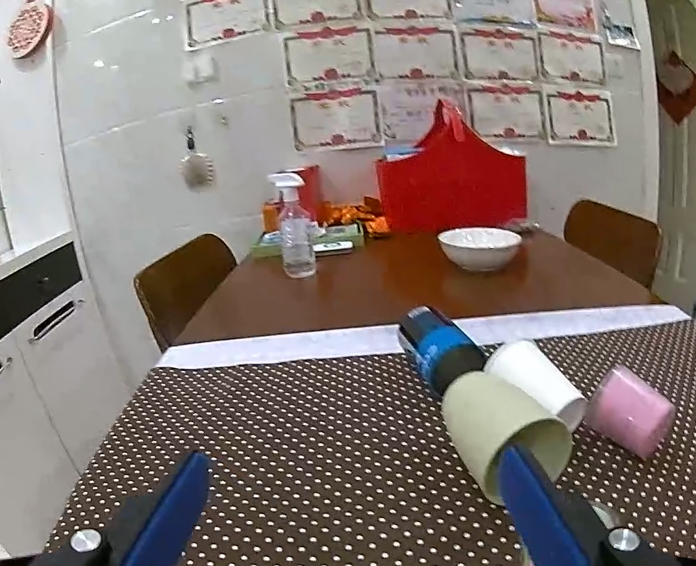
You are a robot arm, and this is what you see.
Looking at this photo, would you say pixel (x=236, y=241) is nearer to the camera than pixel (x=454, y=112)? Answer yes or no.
No.
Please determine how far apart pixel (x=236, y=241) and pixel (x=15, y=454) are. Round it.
Roughly 95 centimeters.
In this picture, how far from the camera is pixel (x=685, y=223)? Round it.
Roughly 179 centimeters.
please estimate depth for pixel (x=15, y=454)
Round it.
The depth is 84 centimeters.
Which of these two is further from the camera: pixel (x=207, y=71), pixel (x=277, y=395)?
Pixel (x=207, y=71) is further away.
